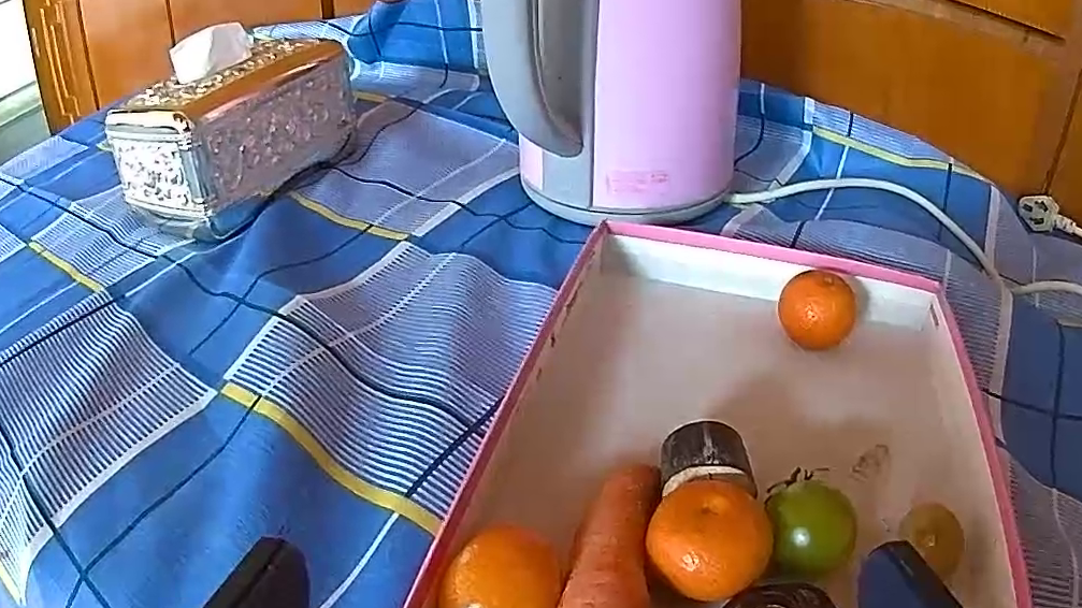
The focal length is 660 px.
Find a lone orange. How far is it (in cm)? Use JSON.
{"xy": [816, 306], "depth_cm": 29.2}
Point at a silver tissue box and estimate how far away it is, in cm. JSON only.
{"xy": [232, 138], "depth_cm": 37.1}
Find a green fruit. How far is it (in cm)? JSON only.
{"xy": [812, 531], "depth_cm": 19.6}
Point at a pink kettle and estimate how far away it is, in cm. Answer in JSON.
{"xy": [616, 18], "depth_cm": 31.3}
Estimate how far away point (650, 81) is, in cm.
33.8
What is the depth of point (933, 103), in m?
0.457
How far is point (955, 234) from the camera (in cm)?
42.5
